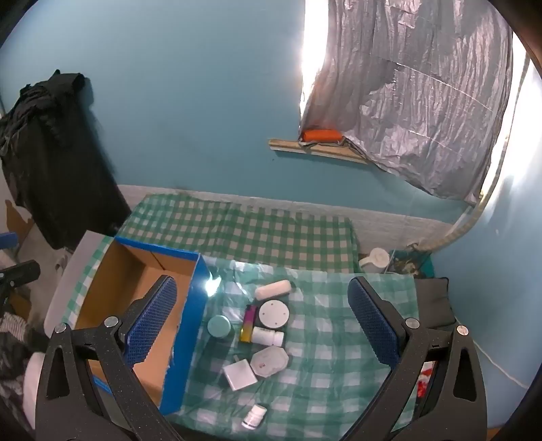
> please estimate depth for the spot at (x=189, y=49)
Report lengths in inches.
Maybe 20.2 in.
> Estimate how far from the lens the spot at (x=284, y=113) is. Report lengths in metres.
About 0.674 m from the camera.
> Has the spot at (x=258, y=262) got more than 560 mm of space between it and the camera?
Yes.
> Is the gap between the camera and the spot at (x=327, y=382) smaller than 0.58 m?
Yes.
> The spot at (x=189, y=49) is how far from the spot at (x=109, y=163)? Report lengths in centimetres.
Approximately 86.6 cm.
